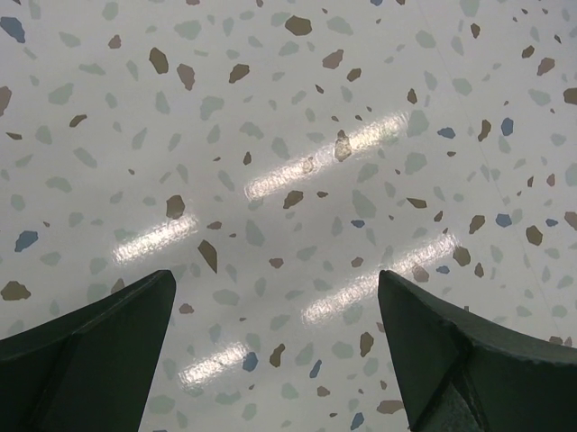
Ranking the spot at pixel (393,330) and the spot at pixel (425,194) by distance from the camera, which comes out farther?
The spot at pixel (425,194).
The spot at pixel (138,170) is how far from the camera? No need to be exact.
About 27cm.
Measured from the camera, is the spot at pixel (363,182) farther than the spot at pixel (489,354)?
Yes.
What's the depth to the spot at pixel (345,414)? No need to be exact.
About 29cm.
